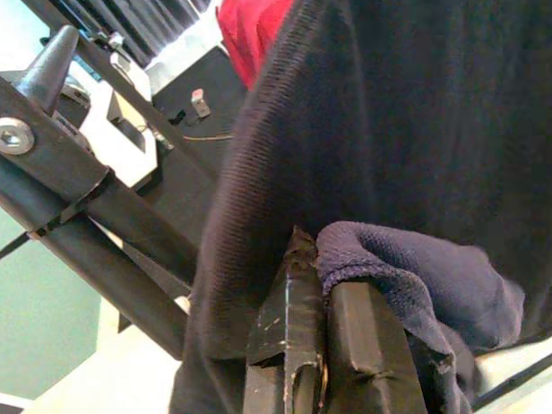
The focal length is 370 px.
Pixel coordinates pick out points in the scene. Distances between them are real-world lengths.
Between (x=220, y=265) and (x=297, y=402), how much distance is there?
3.8cm

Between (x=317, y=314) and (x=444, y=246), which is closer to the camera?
(x=317, y=314)

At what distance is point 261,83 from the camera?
0.265 ft

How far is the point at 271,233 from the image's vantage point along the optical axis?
0.290ft

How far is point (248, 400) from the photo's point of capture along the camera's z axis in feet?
0.20

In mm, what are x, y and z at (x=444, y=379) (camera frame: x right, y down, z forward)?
(35, 36, 75)

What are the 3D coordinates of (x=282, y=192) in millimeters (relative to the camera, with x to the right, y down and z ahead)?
(1, -3, 86)

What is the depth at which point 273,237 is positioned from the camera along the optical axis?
89mm

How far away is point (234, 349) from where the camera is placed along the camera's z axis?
101 millimetres

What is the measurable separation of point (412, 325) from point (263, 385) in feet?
0.11

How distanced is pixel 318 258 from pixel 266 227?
1.6 cm

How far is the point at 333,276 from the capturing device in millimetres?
71

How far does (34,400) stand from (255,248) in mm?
1067

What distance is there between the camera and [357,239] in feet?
0.26

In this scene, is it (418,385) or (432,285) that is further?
(432,285)

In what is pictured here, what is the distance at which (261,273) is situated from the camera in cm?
9.0

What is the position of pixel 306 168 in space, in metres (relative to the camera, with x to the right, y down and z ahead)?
(0.007, -0.010, 0.092)

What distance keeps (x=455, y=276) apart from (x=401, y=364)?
54mm

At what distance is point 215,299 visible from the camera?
3.59 inches
